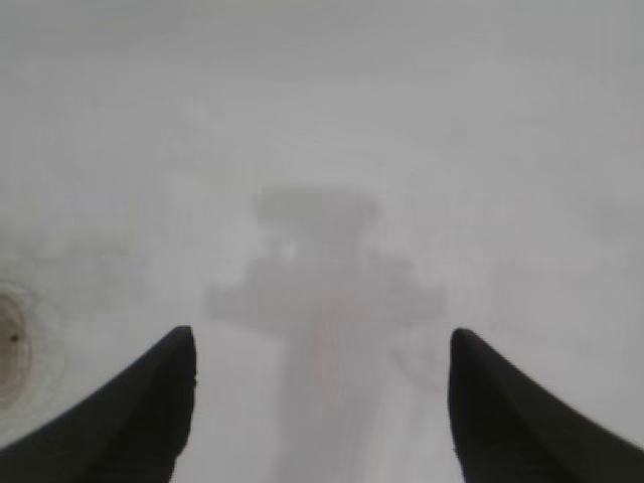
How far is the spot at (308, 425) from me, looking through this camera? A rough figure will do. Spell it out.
thirty-seven centimetres

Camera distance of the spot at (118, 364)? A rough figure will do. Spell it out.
thirty-seven centimetres

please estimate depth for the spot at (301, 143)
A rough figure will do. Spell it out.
thirty-eight centimetres

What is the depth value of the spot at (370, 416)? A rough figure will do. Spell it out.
thirty-seven centimetres

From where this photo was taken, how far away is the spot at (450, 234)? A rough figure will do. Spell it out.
thirty-eight centimetres

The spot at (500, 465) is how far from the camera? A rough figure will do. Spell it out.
nine centimetres

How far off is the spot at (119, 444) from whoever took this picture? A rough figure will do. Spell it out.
eight centimetres

